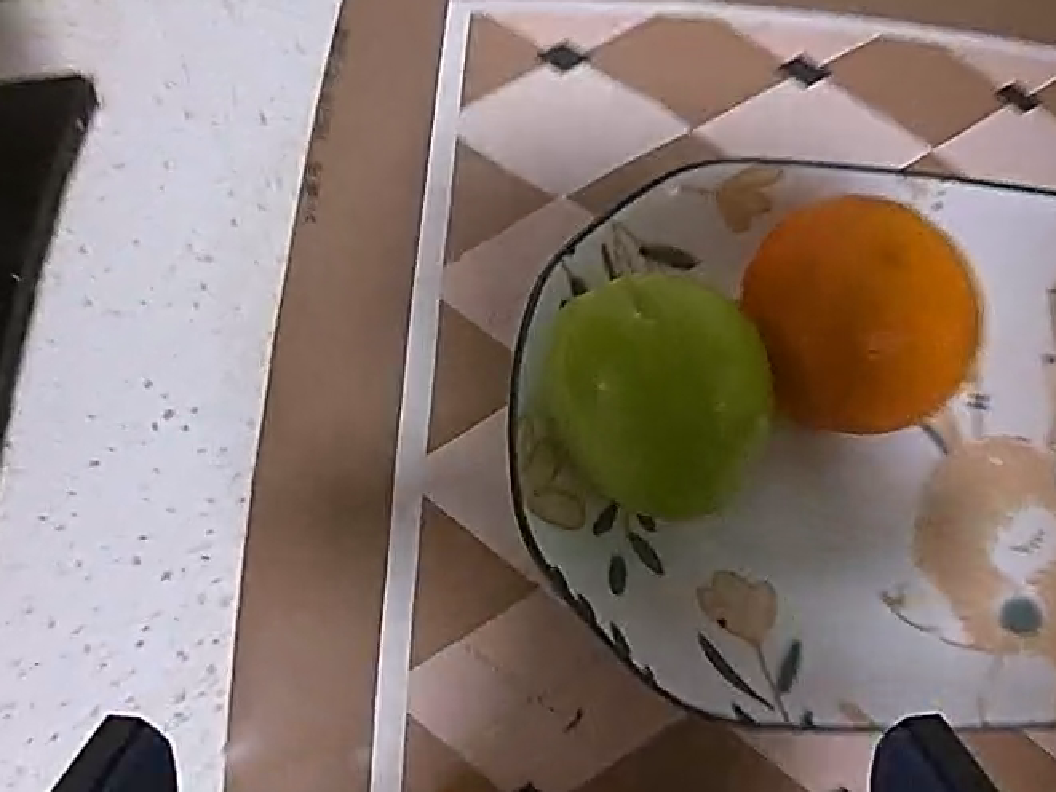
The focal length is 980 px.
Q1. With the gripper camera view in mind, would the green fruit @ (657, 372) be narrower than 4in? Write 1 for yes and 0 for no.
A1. 1

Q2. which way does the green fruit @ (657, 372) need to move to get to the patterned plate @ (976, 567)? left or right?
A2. right

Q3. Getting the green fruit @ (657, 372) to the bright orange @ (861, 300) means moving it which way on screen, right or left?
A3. right

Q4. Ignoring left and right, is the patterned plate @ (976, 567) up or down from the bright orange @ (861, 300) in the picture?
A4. down

